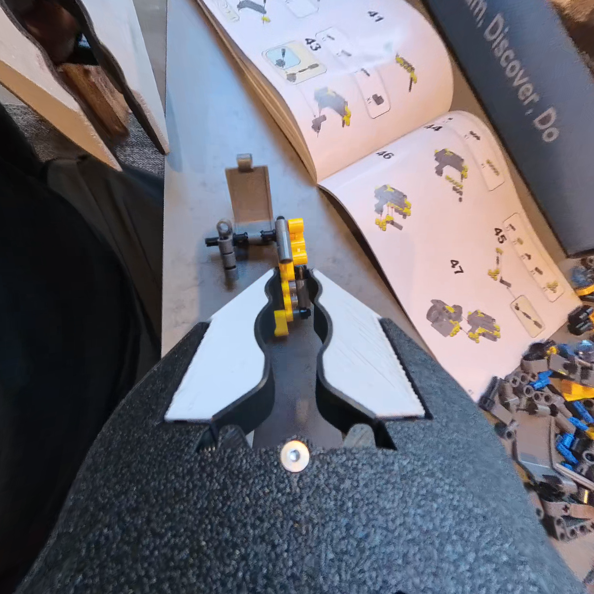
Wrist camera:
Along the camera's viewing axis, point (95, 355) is 0.191 m out.
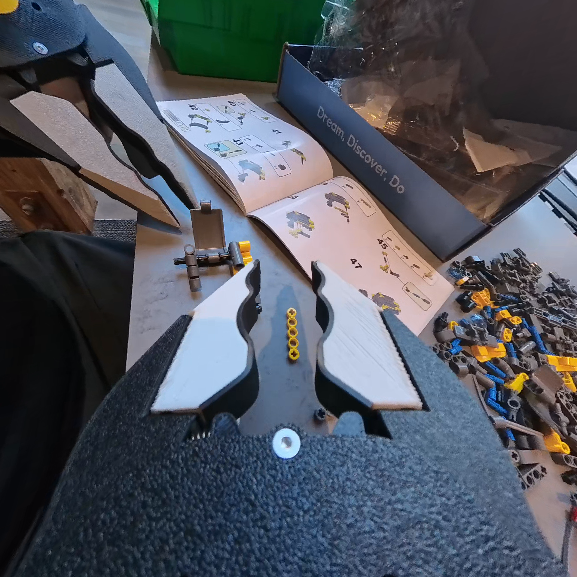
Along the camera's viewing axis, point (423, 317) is 0.218 m out.
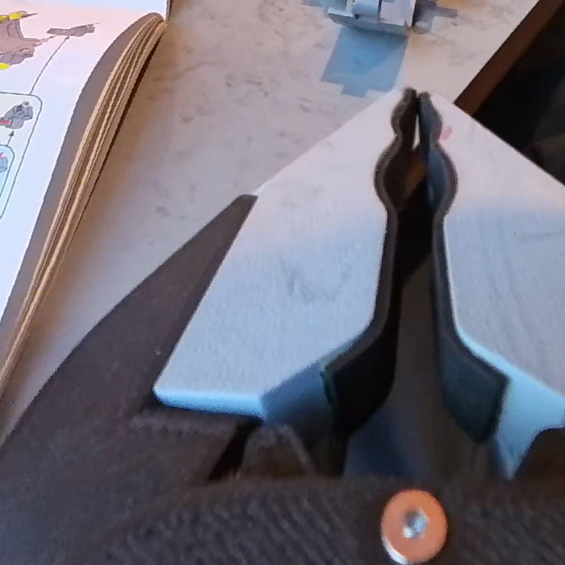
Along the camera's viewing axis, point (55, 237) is 0.160 m out.
